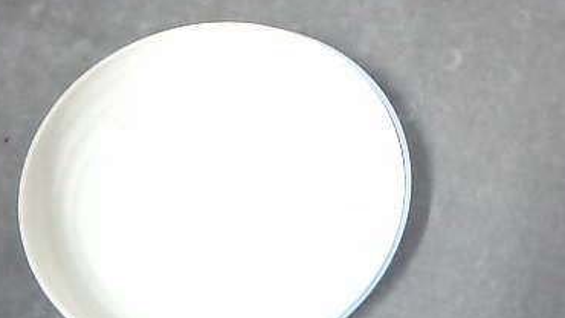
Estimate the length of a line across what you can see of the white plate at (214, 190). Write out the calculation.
Physical size ≈ 21.1 cm
Edge pixels: (20, 195), (408, 195)
Size in pixels = 408 − 20 = 388 px
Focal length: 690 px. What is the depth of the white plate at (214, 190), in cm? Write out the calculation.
Depth = focal length × physical size / size in pixels = 690 × 21.1 / 388 = 37.5 cm
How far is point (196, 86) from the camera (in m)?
0.411
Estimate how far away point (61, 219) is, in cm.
38.8
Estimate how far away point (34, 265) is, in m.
0.366
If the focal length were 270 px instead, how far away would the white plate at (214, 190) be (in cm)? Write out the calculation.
Depth = focal length × physical size / size in pixels = 270 × 21.1 / 388 = 14.7 cm
